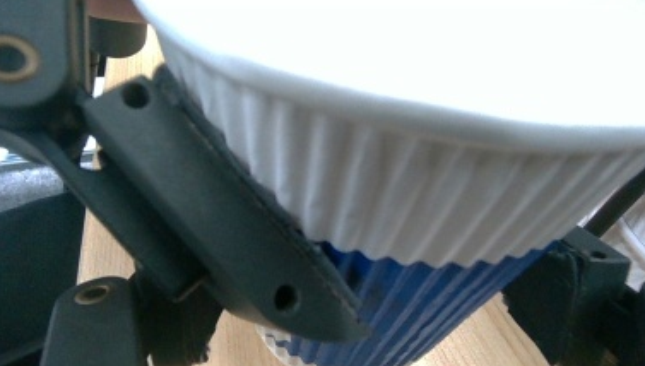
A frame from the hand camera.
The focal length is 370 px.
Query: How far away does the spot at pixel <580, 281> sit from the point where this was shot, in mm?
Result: It's roughly 65 millimeters from the lens.
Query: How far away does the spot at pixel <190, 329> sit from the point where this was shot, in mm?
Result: It's roughly 68 millimeters from the lens.
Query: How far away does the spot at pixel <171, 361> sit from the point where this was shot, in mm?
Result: It's roughly 67 millimeters from the lens.
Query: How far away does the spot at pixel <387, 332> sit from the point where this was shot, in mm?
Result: It's roughly 68 millimeters from the lens.
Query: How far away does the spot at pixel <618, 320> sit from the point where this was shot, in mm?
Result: It's roughly 63 millimeters from the lens.
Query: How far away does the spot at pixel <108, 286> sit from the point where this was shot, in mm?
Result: It's roughly 63 millimeters from the lens.
